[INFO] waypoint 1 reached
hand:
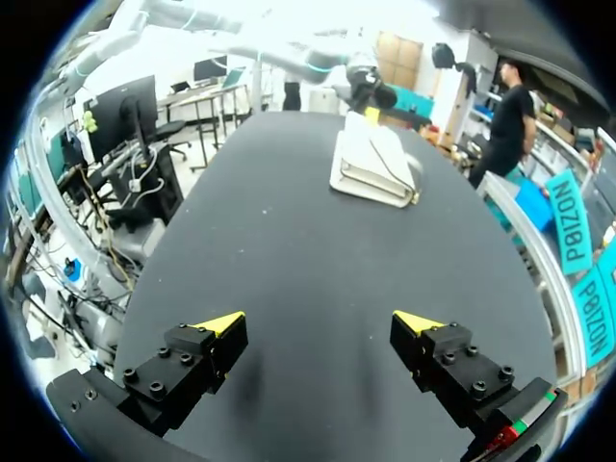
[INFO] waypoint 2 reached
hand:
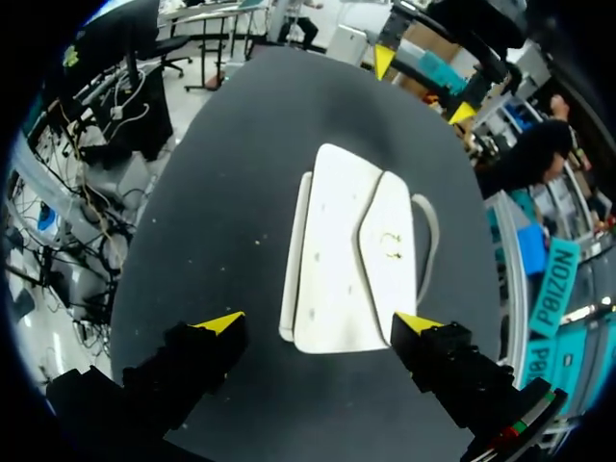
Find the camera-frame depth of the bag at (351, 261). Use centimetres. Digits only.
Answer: 17.4
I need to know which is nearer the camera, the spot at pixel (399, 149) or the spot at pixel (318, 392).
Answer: spot at pixel (318, 392)
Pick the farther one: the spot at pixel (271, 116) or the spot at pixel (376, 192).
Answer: spot at pixel (271, 116)
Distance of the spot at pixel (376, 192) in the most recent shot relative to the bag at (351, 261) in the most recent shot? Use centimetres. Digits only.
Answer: 8.5
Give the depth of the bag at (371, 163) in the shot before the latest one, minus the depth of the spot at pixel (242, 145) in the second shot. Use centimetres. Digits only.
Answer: 5.2
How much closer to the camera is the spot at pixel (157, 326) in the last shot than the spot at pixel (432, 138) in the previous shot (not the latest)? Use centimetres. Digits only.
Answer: 269.6
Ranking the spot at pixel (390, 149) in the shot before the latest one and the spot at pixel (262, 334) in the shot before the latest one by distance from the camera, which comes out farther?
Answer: spot at pixel (390, 149) in the shot before the latest one
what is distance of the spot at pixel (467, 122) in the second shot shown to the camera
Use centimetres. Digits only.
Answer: 227.5
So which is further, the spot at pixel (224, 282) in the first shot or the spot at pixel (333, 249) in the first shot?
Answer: spot at pixel (333, 249) in the first shot
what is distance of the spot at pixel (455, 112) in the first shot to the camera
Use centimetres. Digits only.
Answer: 230.4
